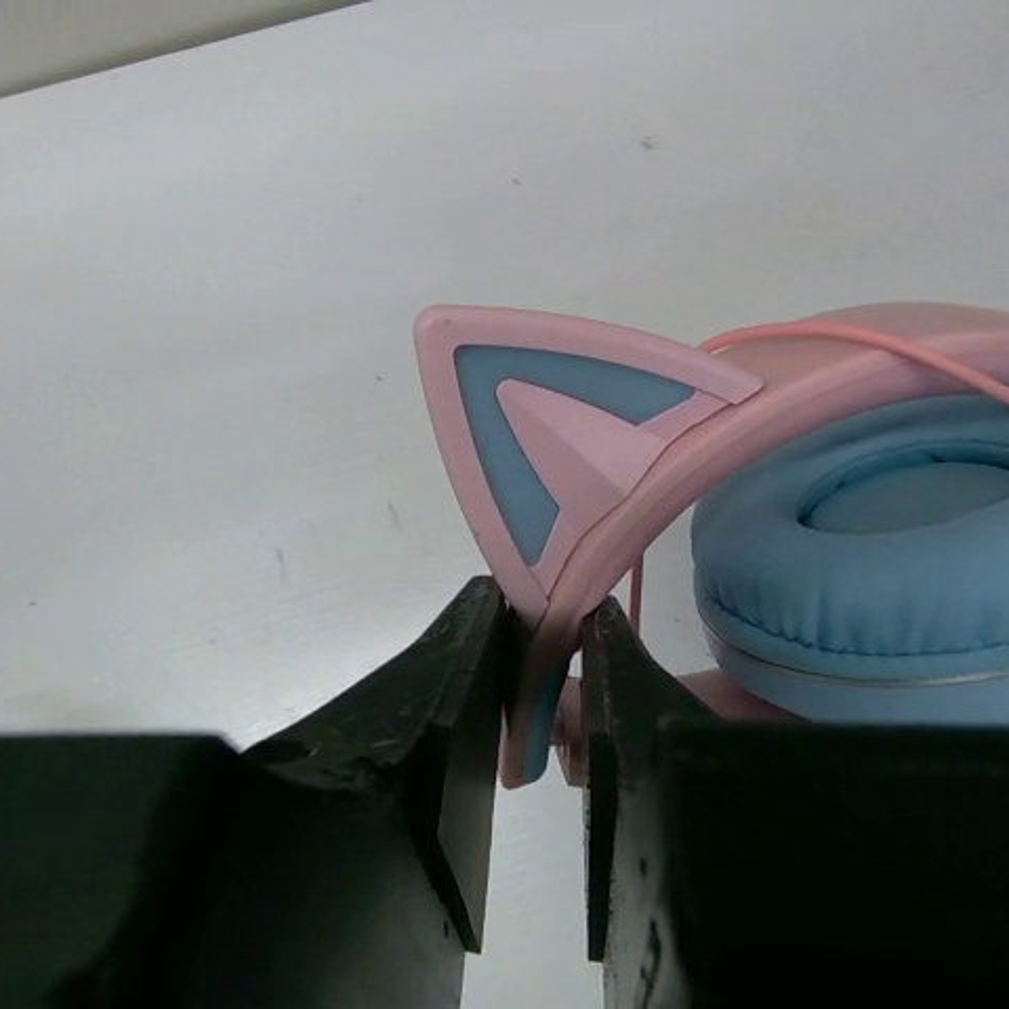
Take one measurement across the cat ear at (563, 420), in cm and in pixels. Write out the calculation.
True size ~ 3.9 cm
Opposite edges: (447, 307), (631, 486)
Size in pixels = sqrt((631 - 447)**2 + (486 - 307)**2) = 257 px
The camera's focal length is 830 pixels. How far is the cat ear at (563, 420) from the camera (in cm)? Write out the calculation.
Distance = focal length * true size / size in pixels = 830 * 3.9 / 257 = 12.6 cm
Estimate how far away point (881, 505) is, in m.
0.147
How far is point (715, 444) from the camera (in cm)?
12.6
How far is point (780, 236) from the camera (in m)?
0.477
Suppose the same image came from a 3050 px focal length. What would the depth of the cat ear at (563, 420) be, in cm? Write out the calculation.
Distance = focal length * true size / size in pixels = 3050 * 3.9 / 257 = 46.3 cm
